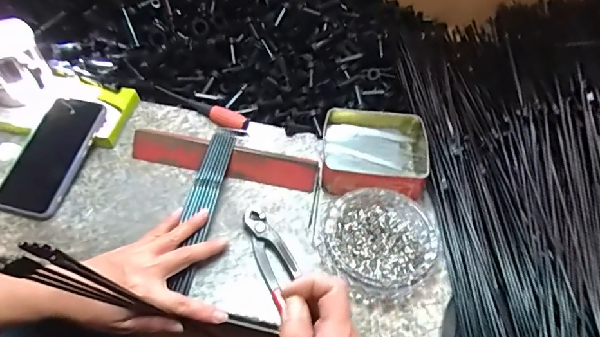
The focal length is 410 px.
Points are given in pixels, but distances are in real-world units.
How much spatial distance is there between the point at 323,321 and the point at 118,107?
0.420 meters

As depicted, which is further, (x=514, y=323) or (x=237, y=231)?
(x=237, y=231)

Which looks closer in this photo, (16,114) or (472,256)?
(472,256)

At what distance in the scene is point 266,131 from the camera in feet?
1.863

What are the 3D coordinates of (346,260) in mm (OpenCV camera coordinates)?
(48, 96, 429)

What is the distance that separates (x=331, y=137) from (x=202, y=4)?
11.51 inches

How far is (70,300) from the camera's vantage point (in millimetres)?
363

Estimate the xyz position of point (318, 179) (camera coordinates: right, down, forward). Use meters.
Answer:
(0.023, 0.014, 0.517)

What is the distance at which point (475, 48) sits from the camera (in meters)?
0.642

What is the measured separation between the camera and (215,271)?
0.437 metres

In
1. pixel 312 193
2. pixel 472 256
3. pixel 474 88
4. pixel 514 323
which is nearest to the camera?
pixel 514 323

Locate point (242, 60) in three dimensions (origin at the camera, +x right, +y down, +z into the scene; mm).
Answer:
(-87, -162, 623)

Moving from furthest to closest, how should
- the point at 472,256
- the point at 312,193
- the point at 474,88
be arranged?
the point at 474,88
the point at 312,193
the point at 472,256

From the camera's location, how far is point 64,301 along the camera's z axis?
0.362m

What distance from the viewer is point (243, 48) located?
62.4 cm

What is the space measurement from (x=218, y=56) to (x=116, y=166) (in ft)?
0.738

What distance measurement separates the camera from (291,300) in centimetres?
27.0

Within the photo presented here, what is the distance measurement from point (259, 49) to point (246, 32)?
46mm

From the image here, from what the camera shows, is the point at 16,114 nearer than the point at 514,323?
No

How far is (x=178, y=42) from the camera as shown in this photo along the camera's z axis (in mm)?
604

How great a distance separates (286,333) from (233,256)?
203mm

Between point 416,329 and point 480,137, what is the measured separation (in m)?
0.265

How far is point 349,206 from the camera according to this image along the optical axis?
1.549ft
